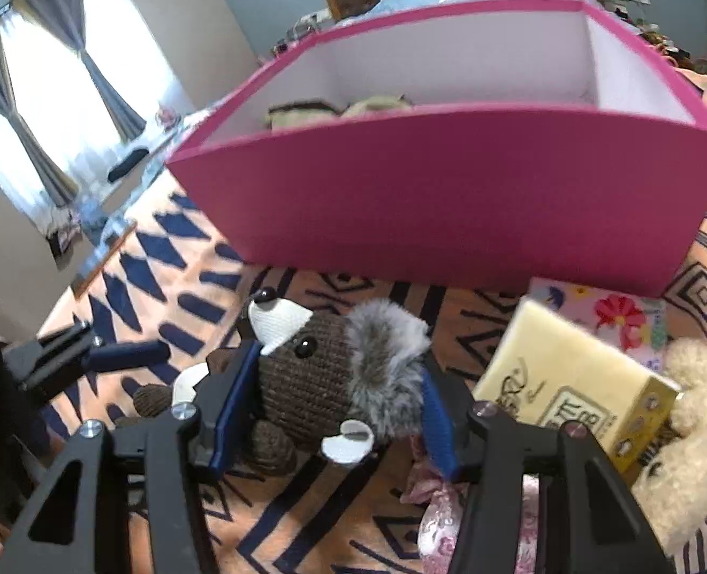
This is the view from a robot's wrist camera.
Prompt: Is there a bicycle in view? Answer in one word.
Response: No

Prompt: If I drew a straight line from the surface at (x=333, y=4) to the surface at (x=111, y=25), how long would it be? Answer in millimeters.
Response: 1643 mm

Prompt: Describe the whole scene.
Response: A gripper with dark jaws and blue pads is around a small brown stuffed animal with grey fur, on a patterned orange and navy cloth. Behind it is an open pink box with a few things inside, and a yellowish box and other soft items lie to the right. A bright window with grey curtains is in the background on the left.

Prompt: What distance is there between the bed located at (x=291, y=544) and the pink box located at (x=452, y=186)? Answer in millimeters.
Response: 176 mm

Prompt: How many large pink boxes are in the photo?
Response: There is one large pink box.

Prompt: How far are the surface at (x=540, y=167) and the surface at (x=487, y=261) from each other? Answer in millimeters.
Response: 60 mm

Prompt: Checking: how far is the plush raccoon located at (x=324, y=379) from the spot located at (x=570, y=384)? Answer in millimeters.
Response: 81 mm

